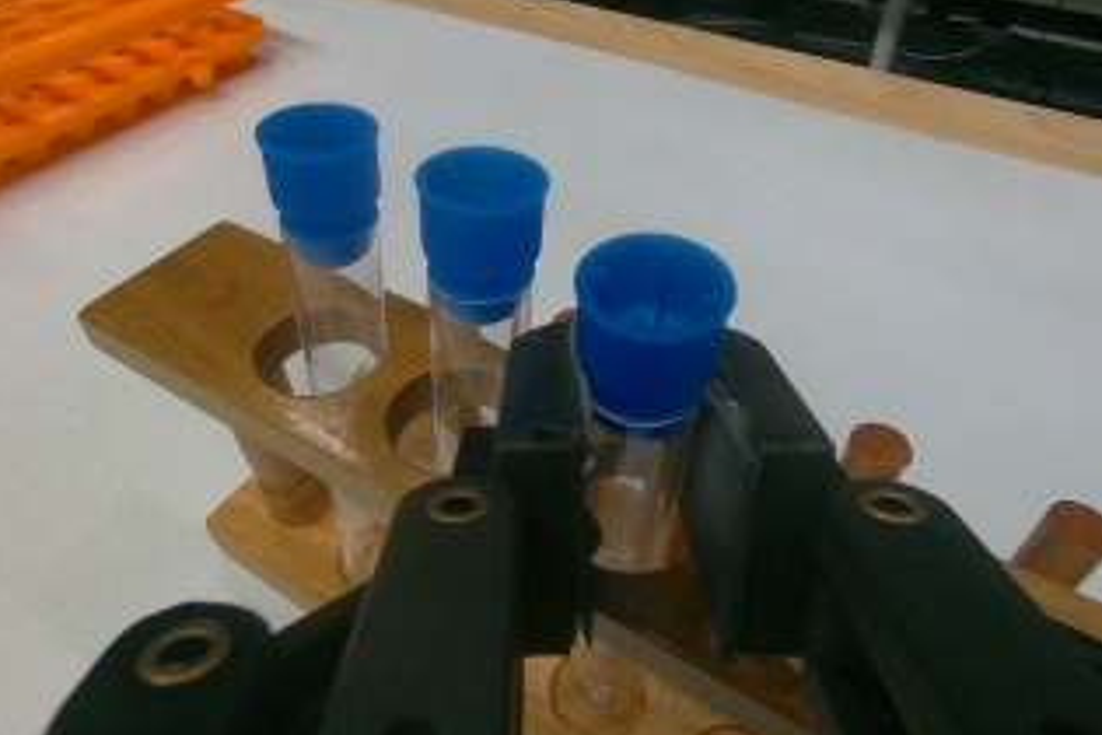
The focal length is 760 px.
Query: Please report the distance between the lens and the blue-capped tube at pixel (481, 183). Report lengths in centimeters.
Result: 9.5 cm
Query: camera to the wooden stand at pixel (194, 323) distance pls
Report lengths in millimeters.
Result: 135 mm
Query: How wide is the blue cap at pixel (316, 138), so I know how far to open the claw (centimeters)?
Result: 1.4 cm
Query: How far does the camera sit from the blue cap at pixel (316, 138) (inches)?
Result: 4.1 in
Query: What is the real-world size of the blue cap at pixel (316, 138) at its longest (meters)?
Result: 0.022 m
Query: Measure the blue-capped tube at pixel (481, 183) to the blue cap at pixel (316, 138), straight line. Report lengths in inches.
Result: 1.1 in
